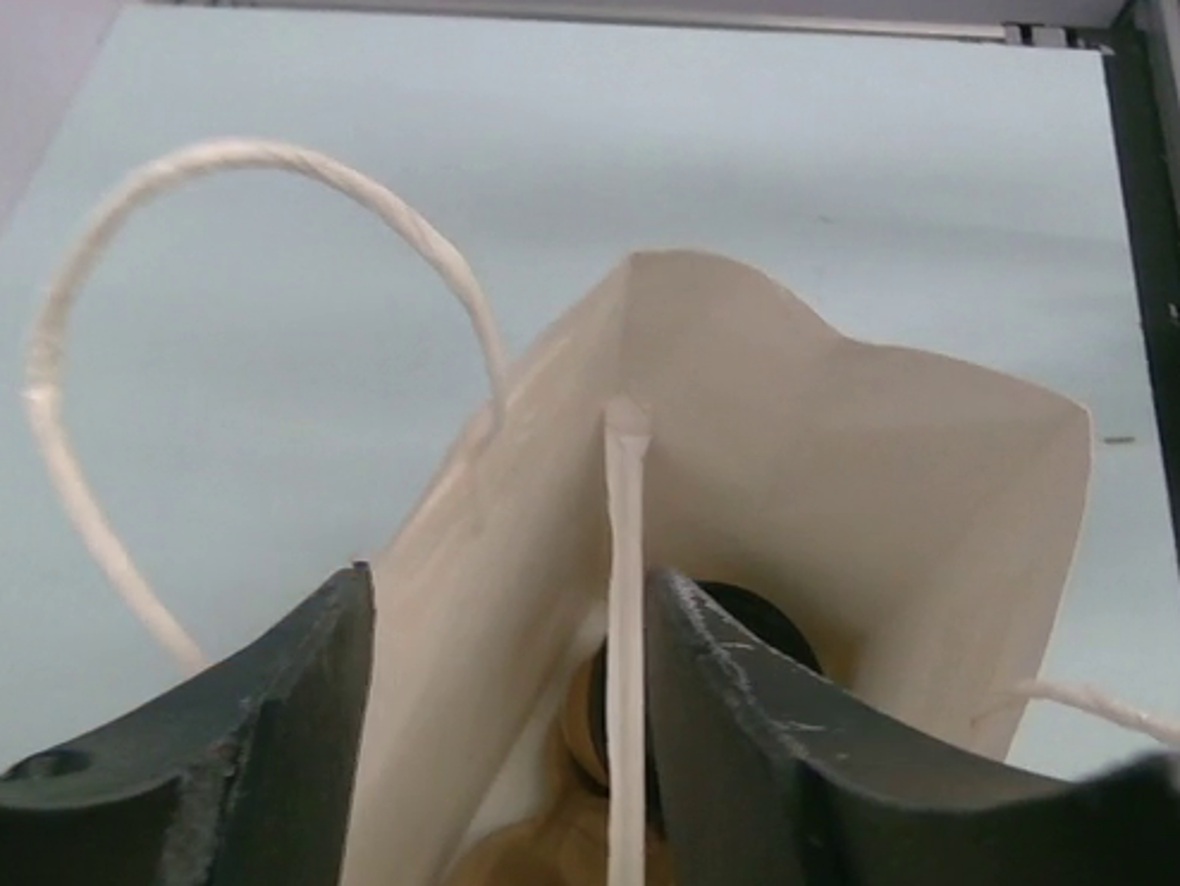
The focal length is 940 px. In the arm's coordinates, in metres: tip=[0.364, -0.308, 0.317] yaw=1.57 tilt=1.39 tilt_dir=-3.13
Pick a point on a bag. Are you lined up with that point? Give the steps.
Bag: pixel (894, 493)
Spot straight below the gripper: (577, 838)
Error right in the image ≈ 0.095 m
Error up in the image ≈ 0.061 m
Image right, in the arm's axes = (cos(yaw), sin(yaw)) = (cos(1.57), sin(1.57)) = (0.001, 1.000)
Image up, in the arm's axes = (-sin(yaw), cos(yaw)) = (-1.000, 0.001)
Move = error right × image right + error up × image up = 0.095 × (0.001, 1.000) + 0.061 × (-1.000, 0.001) = (-0.061, 0.095) m
Goal = tip + move = (0.364, -0.308) + (-0.061, 0.095) = (0.303, -0.213) m
Distance to move = √((-0.061)² + 0.095²) = 0.113 m
Lined up (within 0.02 m)? 0.113 ≥ 0.02, so no
